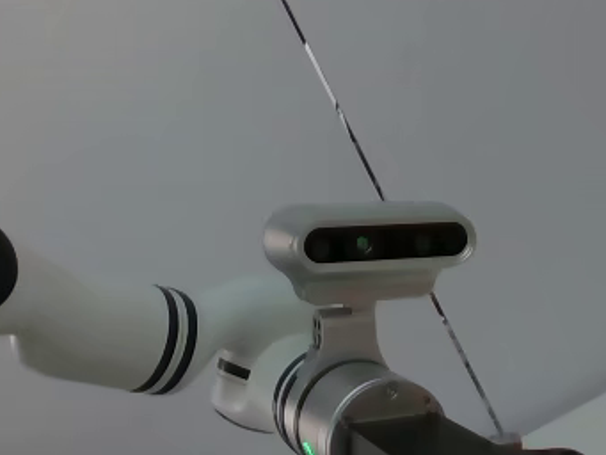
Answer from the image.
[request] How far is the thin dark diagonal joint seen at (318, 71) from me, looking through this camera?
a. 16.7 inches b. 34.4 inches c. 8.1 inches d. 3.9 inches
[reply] b
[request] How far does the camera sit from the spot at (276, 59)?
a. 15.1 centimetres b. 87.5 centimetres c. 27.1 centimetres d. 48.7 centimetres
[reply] b
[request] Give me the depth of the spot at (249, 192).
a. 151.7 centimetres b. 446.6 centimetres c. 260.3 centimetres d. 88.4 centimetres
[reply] d
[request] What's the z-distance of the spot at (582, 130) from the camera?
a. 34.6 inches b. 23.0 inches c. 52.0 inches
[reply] a
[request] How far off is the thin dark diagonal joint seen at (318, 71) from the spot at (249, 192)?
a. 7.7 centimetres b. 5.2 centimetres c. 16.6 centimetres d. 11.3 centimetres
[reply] d
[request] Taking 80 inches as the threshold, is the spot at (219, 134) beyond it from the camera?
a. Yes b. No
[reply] b
